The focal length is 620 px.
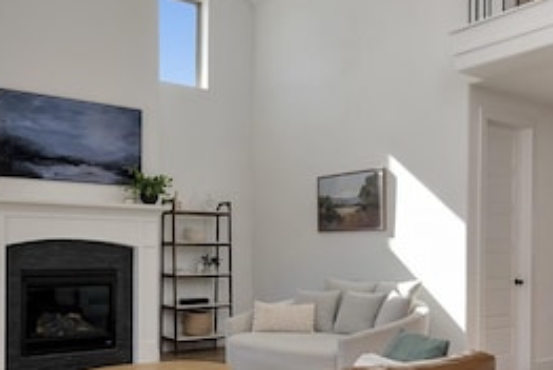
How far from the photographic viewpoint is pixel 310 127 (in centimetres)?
723

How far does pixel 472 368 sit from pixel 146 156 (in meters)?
4.40

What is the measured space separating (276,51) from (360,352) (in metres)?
4.26

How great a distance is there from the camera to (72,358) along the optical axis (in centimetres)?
556

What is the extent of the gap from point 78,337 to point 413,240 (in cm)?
330

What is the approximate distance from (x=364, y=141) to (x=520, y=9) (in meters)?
2.04

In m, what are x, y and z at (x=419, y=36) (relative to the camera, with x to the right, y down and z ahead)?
(1.28, -1.33, 6.07)

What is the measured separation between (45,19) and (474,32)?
375 centimetres

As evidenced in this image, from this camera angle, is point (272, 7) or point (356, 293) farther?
point (272, 7)

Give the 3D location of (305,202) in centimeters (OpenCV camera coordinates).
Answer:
(31, 23, 718)

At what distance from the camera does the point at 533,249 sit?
6018 millimetres

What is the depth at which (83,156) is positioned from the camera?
5.86 meters

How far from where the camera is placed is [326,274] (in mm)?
6790

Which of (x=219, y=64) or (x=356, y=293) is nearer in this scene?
(x=356, y=293)

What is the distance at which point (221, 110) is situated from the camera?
783cm

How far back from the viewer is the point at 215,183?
25.2 feet

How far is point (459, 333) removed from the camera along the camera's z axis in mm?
5359

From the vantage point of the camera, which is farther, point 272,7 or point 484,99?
point 272,7

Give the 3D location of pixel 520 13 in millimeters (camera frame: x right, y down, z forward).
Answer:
(1724, -1205, 4859)

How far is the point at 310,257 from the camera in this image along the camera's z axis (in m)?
7.02

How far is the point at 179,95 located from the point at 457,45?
3.38 metres
